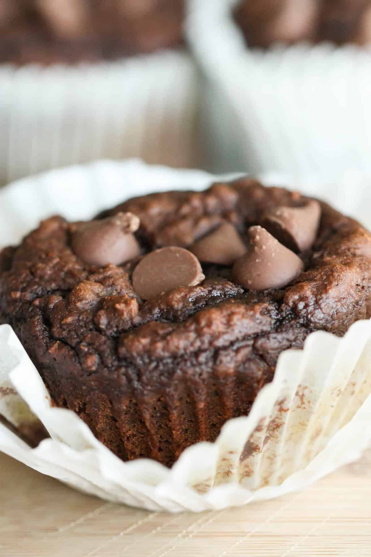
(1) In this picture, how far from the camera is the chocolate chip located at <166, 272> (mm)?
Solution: 138 millimeters
